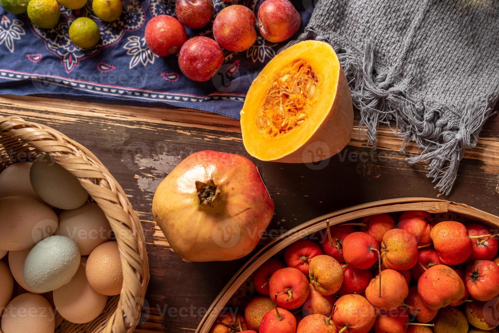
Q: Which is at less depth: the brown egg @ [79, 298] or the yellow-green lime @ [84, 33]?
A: brown egg
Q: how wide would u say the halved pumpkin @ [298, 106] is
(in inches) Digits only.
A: 4.2
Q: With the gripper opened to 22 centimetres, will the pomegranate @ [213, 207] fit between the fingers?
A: yes
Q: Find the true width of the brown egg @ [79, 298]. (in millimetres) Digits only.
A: 41
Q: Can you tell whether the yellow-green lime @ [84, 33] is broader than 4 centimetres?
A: no
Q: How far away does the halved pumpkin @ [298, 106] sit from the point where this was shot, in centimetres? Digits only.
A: 42.1
